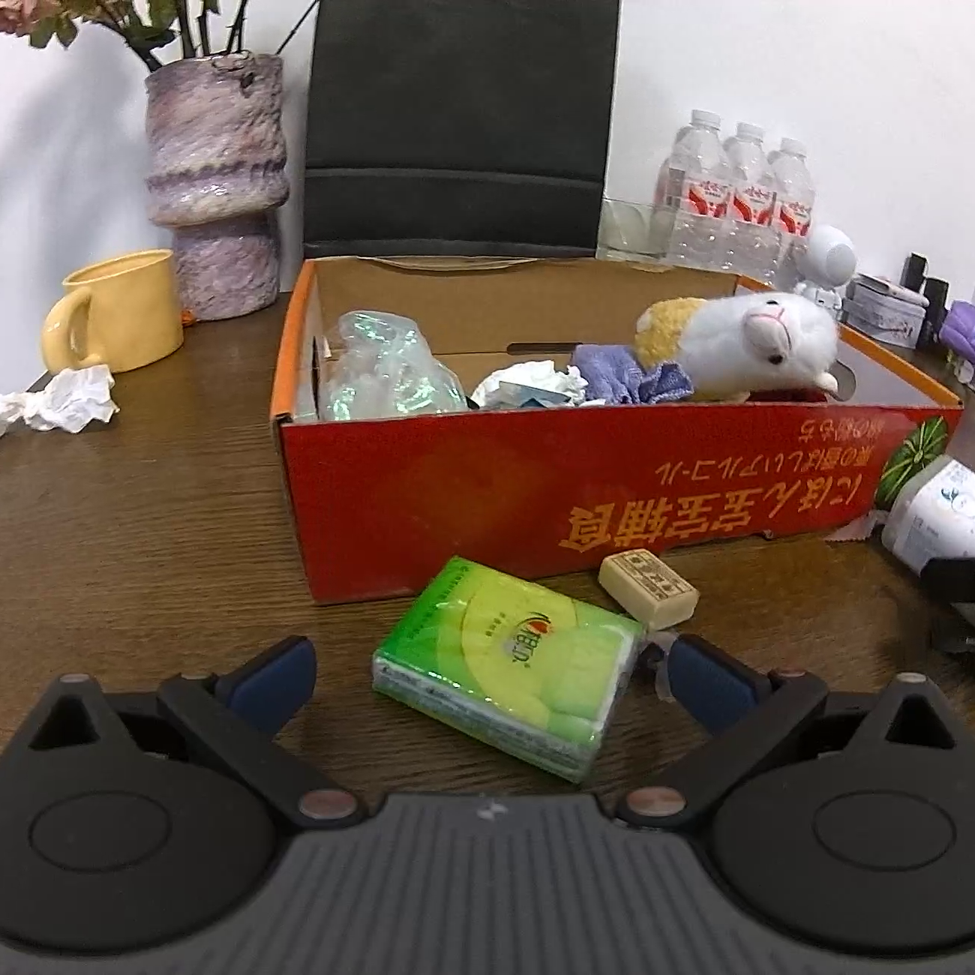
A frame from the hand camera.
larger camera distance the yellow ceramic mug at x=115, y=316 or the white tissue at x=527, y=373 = the yellow ceramic mug
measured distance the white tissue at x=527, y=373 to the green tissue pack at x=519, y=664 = 167 mm
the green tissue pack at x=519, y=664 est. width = 63 mm
